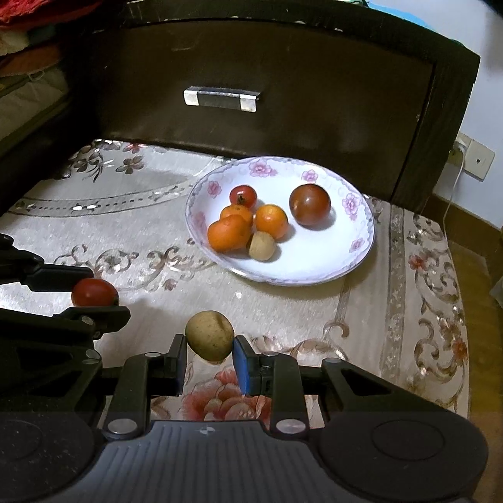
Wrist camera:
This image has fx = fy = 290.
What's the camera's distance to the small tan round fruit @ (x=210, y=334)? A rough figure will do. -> About 13 centimeters from the camera.
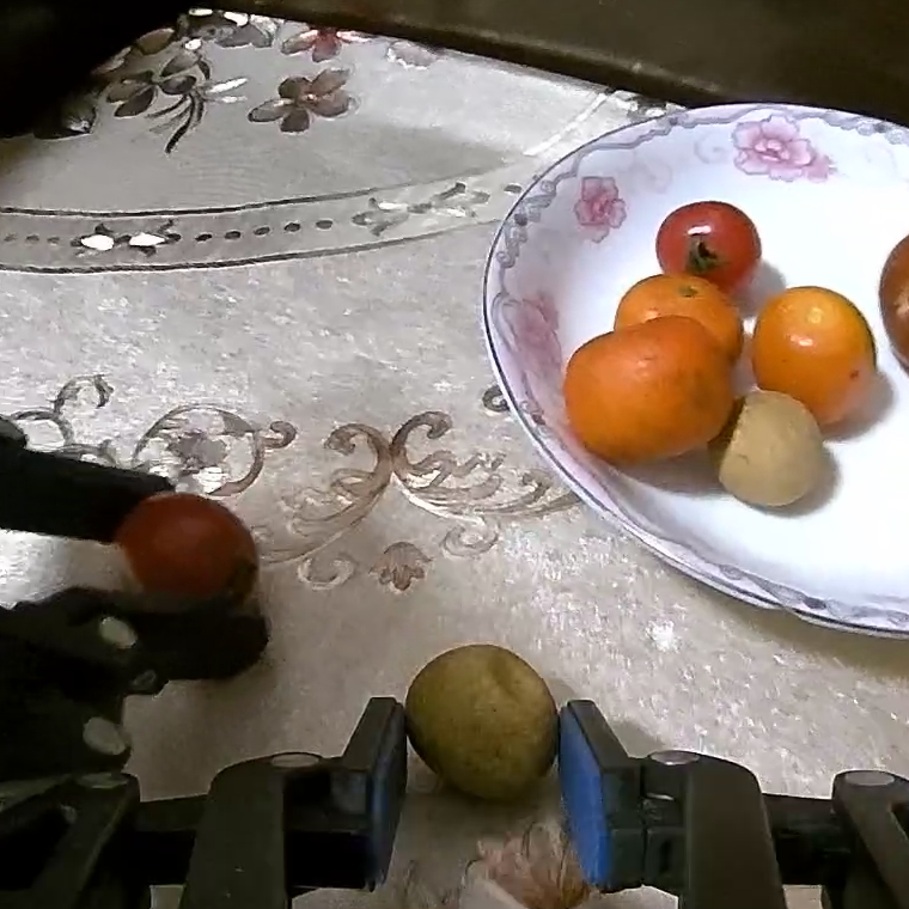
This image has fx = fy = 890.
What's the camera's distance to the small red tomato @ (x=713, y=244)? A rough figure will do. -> About 21 centimeters from the camera.
